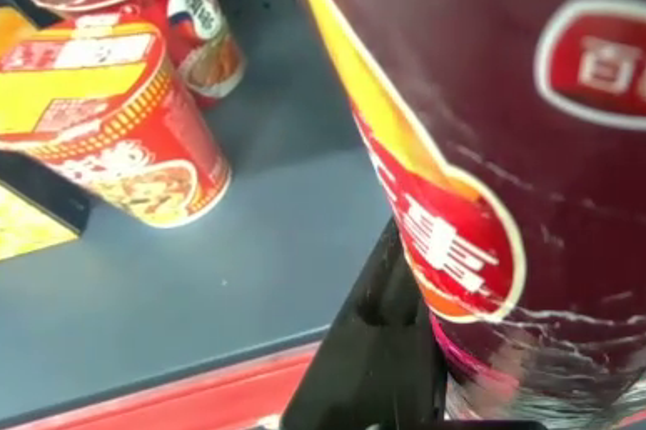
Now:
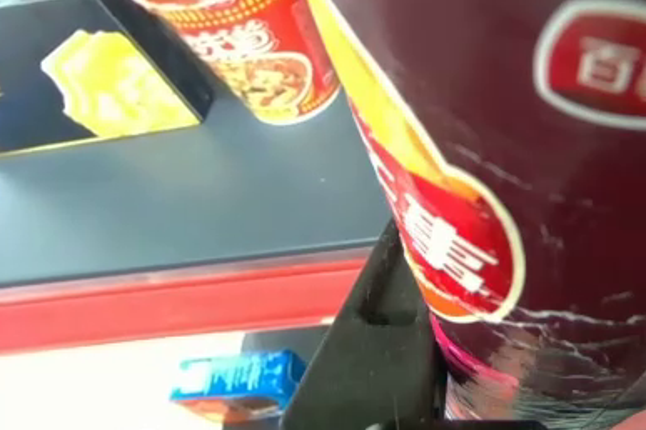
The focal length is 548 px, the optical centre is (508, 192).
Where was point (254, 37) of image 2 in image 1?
[127, 156]
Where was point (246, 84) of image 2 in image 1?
[125, 197]
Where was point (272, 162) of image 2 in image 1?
[167, 270]
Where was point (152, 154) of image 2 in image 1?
[28, 279]
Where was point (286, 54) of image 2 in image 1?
[165, 164]
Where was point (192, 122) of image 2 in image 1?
[69, 237]
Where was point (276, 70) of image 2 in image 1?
[157, 181]
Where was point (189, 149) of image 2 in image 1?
[68, 266]
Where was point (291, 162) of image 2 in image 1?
[187, 268]
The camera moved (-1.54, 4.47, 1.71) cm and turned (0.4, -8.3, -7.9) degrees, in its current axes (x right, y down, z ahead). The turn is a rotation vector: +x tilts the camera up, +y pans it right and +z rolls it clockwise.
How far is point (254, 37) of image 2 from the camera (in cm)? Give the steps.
In image 1: (127, 156)
Lens distortion: small
With the camera's turn undone = (127, 156) rotated by (-0.4, 8.3, 7.9) degrees = (242, 120)
Parallax in y = 120 - 37 = 83 px
Pixels from centre = 120 - 192 = -72 px
Depth = (focal length * move down - pixels from centre * move ahead) / parallax = (548 * 4.47 - (-72) * 1.71) / 83 = (2449.56 - (-123.12)) / 83 = 2572.68 / 83 = 31.0 cm
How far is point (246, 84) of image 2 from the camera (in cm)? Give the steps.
In image 1: (125, 197)
Lens distortion: small
With the camera's turn undone = (125, 197) rotated by (-0.4, 8.3, 7.9) degrees = (235, 157)
Parallax in y = 157 - 84 = 73 px
Pixels from centre = 157 - 192 = -35 px
Depth = (focal length * move down - pixels from centre * move ahead) / parallax = (548 * 4.47 - (-35) * 1.71) / 73 = (2449.56 - (-59.85)) / 73 = 2509.41 / 73 = 34.4 cm
